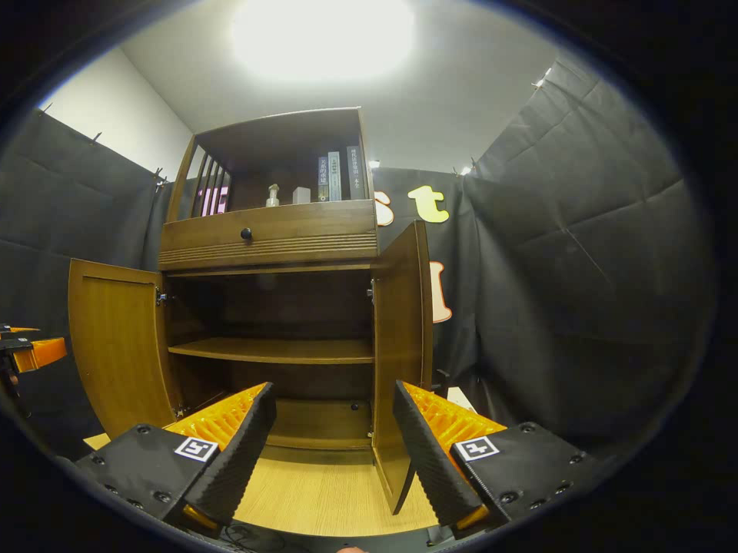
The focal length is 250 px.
Q1. Do you think the small bottle at column 273, row 194 or the dark knob at column 247, row 233 is closer to the camera?
A1. It looks like the dark knob is nearer.

Q2. How far off is the surface at column 479, row 184 from whoever took this picture?
A2. The surface at column 479, row 184 sits about 1122 millimetres away.

Q3. How far does the surface at column 209, row 261 lie from the point of view of this shot?
A3. Roughly 476 millimetres from the viewpoint.

